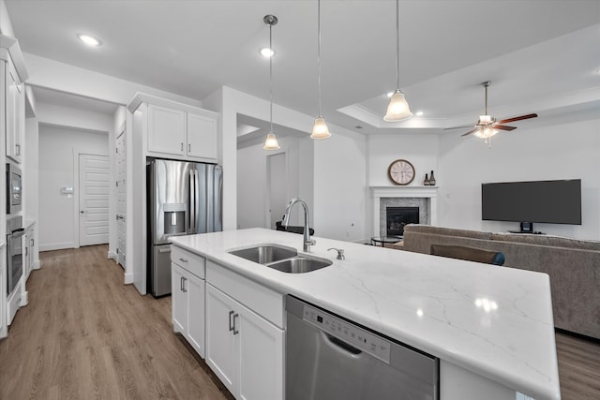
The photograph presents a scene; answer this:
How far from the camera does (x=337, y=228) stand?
5.64 meters

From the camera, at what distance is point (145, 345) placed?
7.04 feet

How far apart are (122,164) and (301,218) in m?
3.32

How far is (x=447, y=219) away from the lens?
608 cm

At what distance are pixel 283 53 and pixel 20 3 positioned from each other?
219 centimetres

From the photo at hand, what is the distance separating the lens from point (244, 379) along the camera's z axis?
139cm

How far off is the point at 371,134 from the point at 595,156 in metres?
3.91

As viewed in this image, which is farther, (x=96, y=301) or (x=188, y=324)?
(x=96, y=301)

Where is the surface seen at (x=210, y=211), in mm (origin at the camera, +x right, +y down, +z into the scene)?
(-1182, 149, 3408)

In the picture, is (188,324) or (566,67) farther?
(566,67)

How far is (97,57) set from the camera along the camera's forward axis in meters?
2.88

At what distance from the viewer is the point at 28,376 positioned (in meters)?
1.77

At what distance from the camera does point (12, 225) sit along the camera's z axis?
232cm

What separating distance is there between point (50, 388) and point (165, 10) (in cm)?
288

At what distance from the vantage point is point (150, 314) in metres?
2.70

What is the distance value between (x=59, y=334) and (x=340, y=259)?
2634 millimetres

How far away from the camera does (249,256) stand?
6.41 feet

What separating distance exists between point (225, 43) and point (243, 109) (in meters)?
1.22

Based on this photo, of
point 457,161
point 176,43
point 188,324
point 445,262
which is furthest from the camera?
point 457,161

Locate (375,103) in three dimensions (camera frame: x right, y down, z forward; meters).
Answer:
(1.40, -1.79, 4.78)

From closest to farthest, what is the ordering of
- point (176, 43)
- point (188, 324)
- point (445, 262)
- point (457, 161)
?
point (445, 262) < point (188, 324) < point (176, 43) < point (457, 161)

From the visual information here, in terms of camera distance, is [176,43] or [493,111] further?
[493,111]

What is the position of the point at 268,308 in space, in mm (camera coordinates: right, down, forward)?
(-149, 515, 1223)
